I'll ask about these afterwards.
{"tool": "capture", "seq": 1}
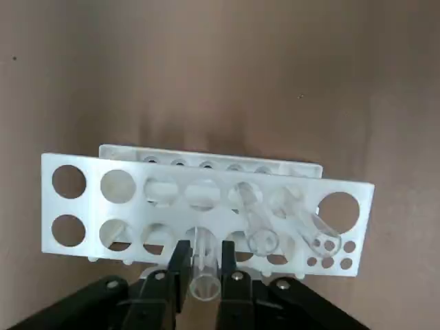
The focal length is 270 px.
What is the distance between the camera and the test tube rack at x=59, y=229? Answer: 11.0 inches
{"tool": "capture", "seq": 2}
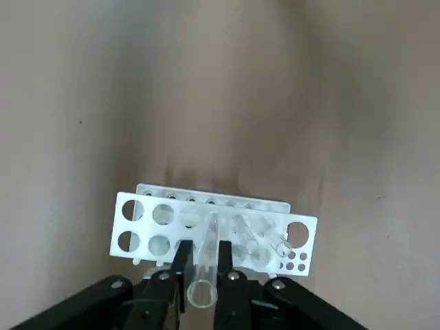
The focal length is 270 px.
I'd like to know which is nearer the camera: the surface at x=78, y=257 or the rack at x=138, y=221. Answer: the rack at x=138, y=221
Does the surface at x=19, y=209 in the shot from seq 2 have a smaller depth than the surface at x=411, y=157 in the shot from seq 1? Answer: no
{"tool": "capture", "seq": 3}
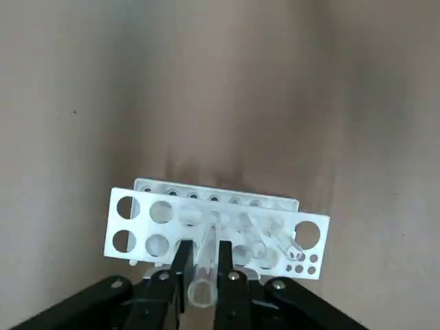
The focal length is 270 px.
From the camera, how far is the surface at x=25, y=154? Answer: 13.5 inches
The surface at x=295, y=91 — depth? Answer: 14.1 inches
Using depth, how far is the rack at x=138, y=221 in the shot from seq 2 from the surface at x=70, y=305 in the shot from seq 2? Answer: 7.7 inches
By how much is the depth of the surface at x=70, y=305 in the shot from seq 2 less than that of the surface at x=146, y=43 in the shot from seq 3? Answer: 9.9 inches
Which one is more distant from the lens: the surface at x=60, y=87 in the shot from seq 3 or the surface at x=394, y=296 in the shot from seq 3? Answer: the surface at x=394, y=296 in the shot from seq 3
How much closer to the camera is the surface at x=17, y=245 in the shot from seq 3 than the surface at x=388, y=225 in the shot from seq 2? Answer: 2.4 inches
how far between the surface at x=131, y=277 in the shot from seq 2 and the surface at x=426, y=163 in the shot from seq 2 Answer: 18.8 inches
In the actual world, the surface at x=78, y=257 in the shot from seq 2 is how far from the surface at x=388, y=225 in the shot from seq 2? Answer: 18.3 inches
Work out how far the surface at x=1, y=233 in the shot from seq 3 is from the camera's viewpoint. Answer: 13.7 inches
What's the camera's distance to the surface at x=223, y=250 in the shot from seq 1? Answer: 5.3 inches
